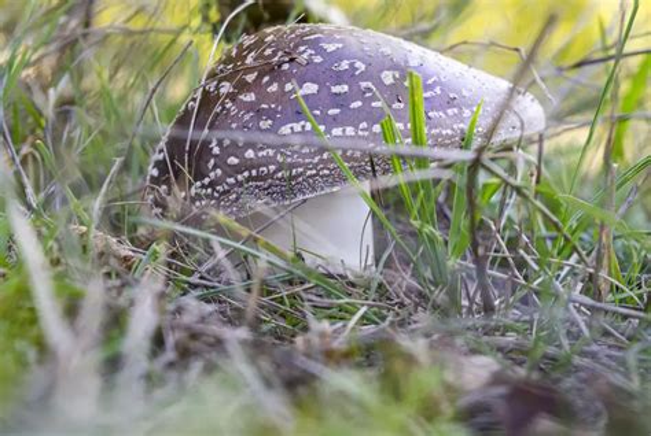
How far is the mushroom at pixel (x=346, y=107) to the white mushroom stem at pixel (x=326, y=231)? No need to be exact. 48 millimeters
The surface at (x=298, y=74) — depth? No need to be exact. 278 millimeters
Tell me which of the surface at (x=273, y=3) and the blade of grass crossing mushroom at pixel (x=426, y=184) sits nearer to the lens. the blade of grass crossing mushroom at pixel (x=426, y=184)
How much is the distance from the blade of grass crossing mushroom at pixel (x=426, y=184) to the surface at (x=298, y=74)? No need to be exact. 44 millimeters
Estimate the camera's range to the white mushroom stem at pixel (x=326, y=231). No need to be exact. 309 millimeters
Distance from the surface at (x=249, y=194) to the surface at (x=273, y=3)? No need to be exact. 132 millimeters
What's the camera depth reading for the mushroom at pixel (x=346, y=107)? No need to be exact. 272 millimeters
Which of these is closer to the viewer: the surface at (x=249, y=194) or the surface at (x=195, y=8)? the surface at (x=249, y=194)
